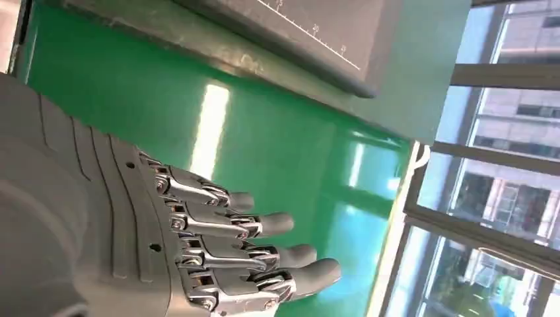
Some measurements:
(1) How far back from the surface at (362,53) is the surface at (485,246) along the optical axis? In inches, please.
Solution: Close to 71.9 inches.
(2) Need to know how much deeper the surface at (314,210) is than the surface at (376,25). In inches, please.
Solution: 5.5 inches, approximately.
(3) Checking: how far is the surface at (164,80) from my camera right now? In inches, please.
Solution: Approximately 9.8 inches.
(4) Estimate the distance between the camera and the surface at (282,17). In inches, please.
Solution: Its depth is about 9.2 inches.
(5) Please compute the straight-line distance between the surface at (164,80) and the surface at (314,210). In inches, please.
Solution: About 12.2 inches apart.
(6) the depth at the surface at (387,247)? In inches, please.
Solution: Roughly 30.6 inches from the viewpoint.
